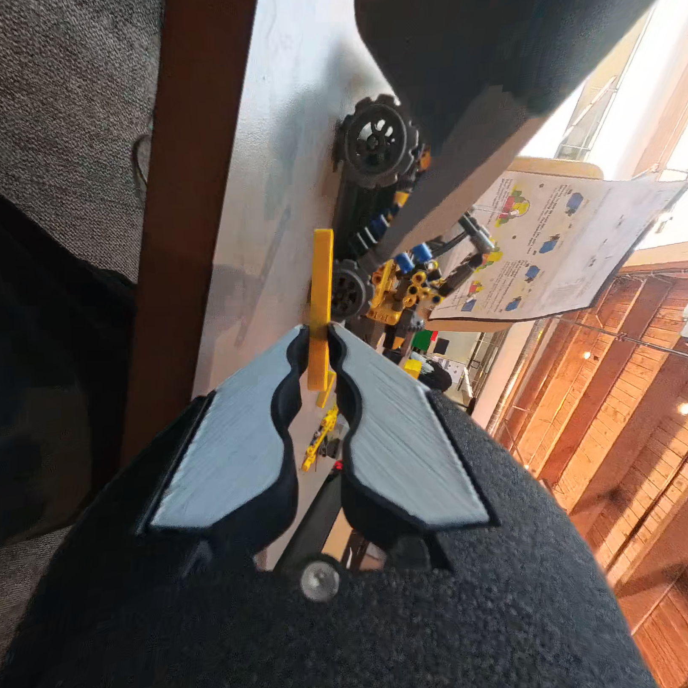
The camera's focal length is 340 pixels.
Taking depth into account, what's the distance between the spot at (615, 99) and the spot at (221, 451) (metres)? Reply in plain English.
Close to 6.701 m.
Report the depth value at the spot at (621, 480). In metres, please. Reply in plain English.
4.178 m or so.
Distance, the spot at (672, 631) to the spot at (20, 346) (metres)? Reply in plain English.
It comes to 4.563 m.
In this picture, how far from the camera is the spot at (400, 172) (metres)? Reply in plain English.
About 0.176 m from the camera.
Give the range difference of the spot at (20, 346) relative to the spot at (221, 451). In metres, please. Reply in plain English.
Roughly 0.059 m farther from the camera.
